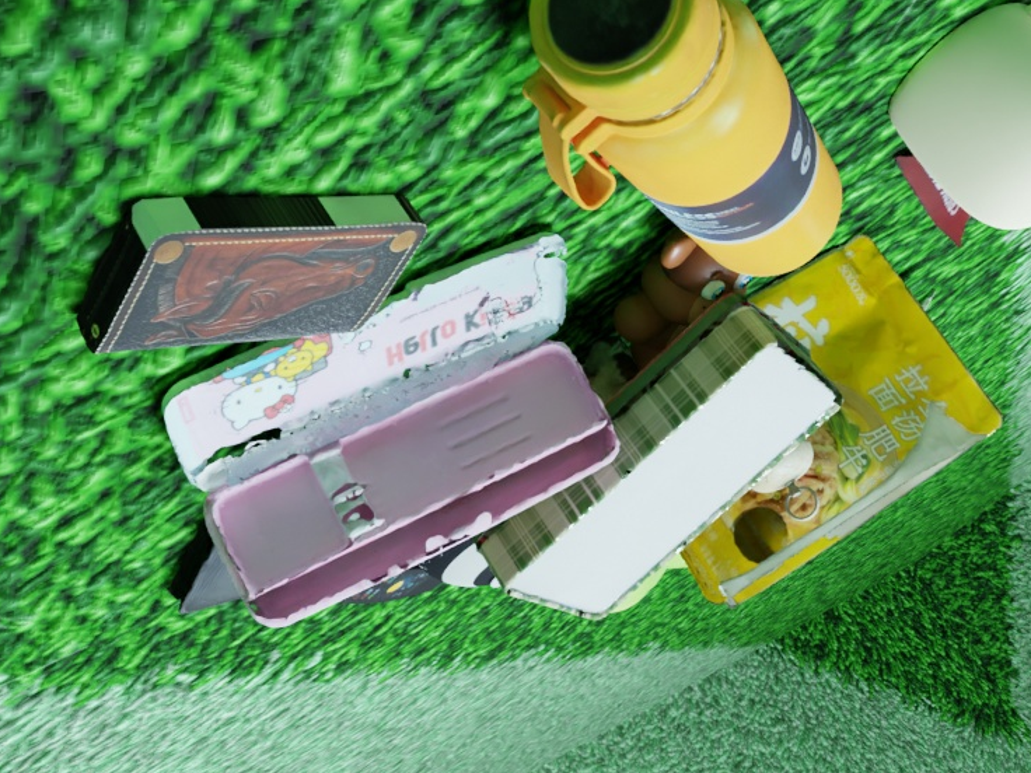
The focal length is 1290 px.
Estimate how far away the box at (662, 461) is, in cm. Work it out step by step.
Endpoints: (510, 595), (793, 337)
Real size ≈ 21.5 cm
Size in pixels = √((793 − 510)² + (595 − 337)²) = 383 px
Distance = focal length × real size / size in pixels = 1290 × 21.5 / 383 = 72.4 cm
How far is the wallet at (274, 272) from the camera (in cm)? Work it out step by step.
Endpoints: (90, 278), (413, 254)
Real size ≈ 12.5 cm
Size in pixels = √((413 − 90)² + (278 − 254)²) = 324 px
Distance = focal length × real size / size in pixels = 1290 × 12.5 / 324 = 49.8 cm
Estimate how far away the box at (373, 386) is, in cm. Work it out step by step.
Endpoints: (180, 610), (609, 428)
Real size ≈ 22.4 cm
Size in pixels = √((609 − 180)² + (610 − 428)²) = 466 px
Distance = focal length × real size / size in pixels = 1290 × 22.4 / 466 = 62.0 cm
